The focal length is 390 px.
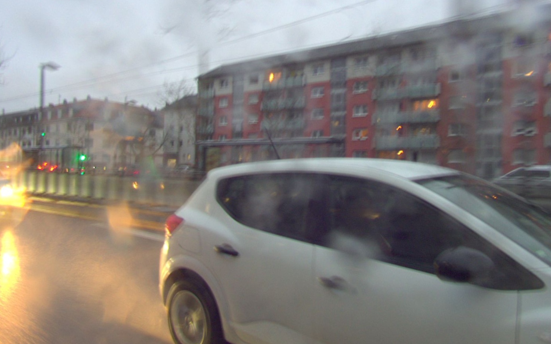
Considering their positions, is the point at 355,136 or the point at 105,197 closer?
the point at 105,197

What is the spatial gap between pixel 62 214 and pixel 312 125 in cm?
3961

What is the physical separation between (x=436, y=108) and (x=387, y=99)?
19.8 feet

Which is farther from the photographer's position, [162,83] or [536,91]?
[536,91]

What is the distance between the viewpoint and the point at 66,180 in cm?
1255

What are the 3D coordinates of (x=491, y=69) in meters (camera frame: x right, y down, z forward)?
(20.47, -9.42, 36.28)

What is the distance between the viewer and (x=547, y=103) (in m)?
33.4

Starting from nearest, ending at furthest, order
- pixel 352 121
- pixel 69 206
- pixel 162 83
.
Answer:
1. pixel 69 206
2. pixel 162 83
3. pixel 352 121

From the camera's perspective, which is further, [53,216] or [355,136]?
[355,136]

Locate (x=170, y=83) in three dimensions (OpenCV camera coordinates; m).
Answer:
(-7.26, -5.99, 27.31)

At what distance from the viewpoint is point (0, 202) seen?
10817 mm

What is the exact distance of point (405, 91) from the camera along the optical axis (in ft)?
134

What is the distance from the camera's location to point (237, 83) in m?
55.6

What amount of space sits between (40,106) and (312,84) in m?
37.4

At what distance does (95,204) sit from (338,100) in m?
40.9

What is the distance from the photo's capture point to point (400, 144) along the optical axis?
41201 mm

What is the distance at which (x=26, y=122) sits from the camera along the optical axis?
4317 centimetres

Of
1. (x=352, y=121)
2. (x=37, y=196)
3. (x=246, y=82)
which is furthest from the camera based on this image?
(x=246, y=82)

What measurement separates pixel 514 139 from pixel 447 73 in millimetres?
8798

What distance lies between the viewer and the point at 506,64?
1394 inches

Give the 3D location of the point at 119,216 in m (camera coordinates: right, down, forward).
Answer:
(-3.70, 1.02, 9.52)

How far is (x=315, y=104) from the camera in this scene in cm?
4776

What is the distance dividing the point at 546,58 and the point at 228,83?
38.4 meters
